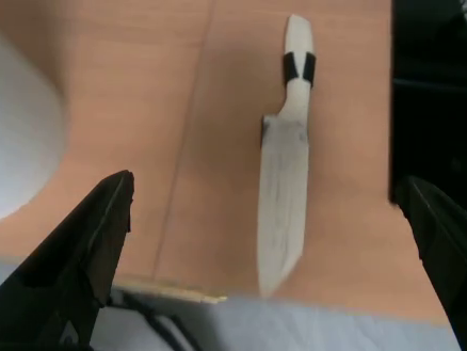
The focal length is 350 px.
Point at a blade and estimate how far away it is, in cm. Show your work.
Pixel: (282, 208)
Endpoints: (261, 154), (308, 157)
Apparent span = sqrt((308 - 261)^2 + (157 - 154)^2) = 47 px
Actual span: about 4.6 cm
Depth = focal length * actual span / apparent span = 350 * 4.6 / 47 = 34.3 cm
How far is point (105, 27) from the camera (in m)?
0.408
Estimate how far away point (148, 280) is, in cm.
31.8
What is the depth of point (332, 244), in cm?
32.8
